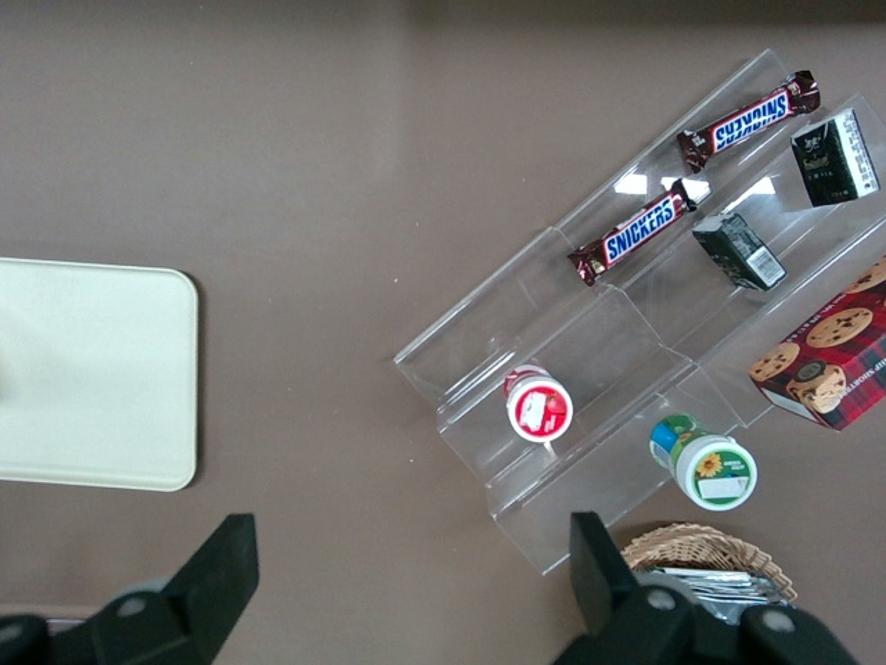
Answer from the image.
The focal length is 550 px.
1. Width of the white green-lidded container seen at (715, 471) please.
4.7 centimetres or so.
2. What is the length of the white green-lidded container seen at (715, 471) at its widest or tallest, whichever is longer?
Around 8.0 centimetres long.
